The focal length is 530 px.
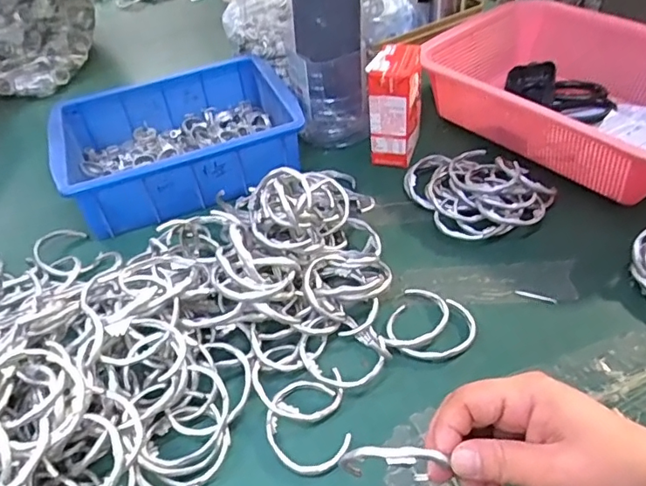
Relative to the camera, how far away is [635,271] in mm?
428

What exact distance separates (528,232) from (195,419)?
12.89 inches

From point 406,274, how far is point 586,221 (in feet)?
0.576

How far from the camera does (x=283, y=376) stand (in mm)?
401

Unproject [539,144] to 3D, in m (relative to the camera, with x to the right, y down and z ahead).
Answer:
(0.212, -0.096, 0.521)

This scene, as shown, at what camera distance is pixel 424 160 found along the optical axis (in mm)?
546

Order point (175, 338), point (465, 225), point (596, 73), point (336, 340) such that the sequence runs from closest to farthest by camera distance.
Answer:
point (175, 338) → point (336, 340) → point (465, 225) → point (596, 73)

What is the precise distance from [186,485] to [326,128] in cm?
39.7

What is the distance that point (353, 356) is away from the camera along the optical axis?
1.348 ft

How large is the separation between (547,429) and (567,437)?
1.0cm

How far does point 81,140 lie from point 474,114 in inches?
17.42

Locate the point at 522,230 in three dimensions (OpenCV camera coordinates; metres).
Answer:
(0.183, -0.012, 0.488)

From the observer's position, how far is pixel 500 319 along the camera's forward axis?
1.384 ft

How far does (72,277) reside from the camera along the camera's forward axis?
0.470 meters

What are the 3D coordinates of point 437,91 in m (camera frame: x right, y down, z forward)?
(0.127, -0.168, 0.590)

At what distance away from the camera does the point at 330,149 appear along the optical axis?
60.3cm

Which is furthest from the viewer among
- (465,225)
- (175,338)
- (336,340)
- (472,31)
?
(472,31)

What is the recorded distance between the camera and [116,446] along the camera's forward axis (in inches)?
12.92

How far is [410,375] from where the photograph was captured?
1.291ft

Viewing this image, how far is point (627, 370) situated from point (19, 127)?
73.1 cm

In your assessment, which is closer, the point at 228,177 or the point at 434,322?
the point at 434,322

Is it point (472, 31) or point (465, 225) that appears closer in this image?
point (465, 225)
